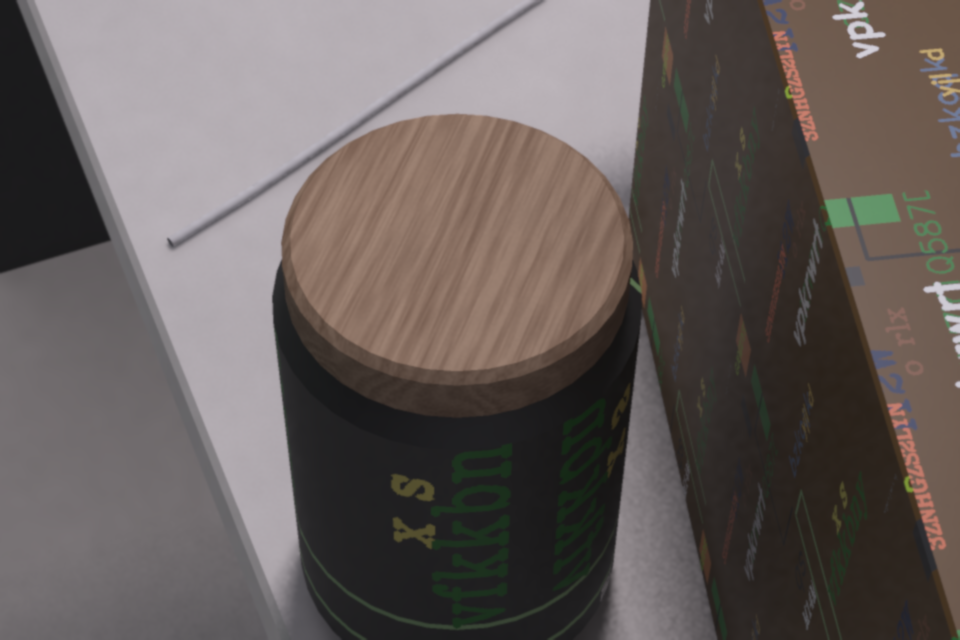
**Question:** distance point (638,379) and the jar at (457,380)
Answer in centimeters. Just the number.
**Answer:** 16.2

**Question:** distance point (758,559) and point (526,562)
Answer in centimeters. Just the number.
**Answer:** 5.1

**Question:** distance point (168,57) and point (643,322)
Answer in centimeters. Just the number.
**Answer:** 17.3

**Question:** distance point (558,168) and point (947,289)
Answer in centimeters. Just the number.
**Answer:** 10.6

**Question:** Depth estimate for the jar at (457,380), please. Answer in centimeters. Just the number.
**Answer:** 40.8

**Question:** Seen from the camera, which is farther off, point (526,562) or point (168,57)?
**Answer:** point (168,57)

